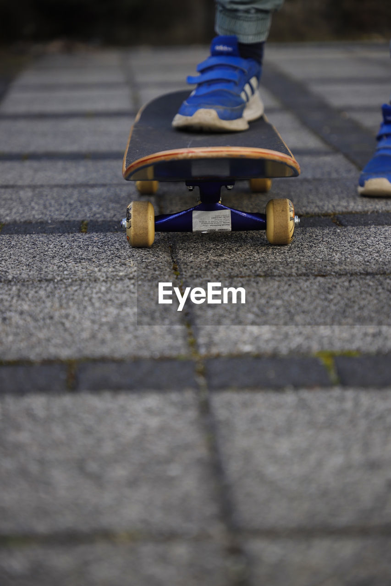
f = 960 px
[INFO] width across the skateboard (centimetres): 21.0
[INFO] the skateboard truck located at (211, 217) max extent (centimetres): 21.3
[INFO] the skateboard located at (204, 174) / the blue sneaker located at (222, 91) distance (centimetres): 19.0
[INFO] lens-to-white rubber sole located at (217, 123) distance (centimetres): 123.3
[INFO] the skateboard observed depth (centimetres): 112.9
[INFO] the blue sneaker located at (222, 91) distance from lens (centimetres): 126.8
